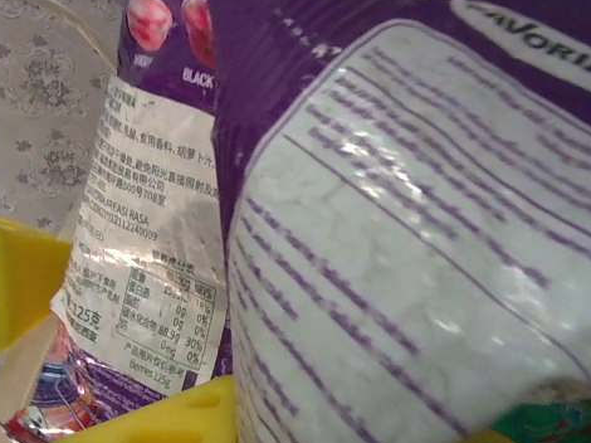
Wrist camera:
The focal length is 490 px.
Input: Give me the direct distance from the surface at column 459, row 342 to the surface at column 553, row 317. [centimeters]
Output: Around 0.9cm.
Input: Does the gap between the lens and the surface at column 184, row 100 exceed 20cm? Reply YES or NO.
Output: NO
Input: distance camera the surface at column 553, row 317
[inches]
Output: It's 1.9in away.
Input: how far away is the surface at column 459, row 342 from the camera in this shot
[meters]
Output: 0.050m, roughly.
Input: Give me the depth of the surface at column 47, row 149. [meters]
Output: Maybe 0.462m.
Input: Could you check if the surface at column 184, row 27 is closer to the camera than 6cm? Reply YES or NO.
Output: NO
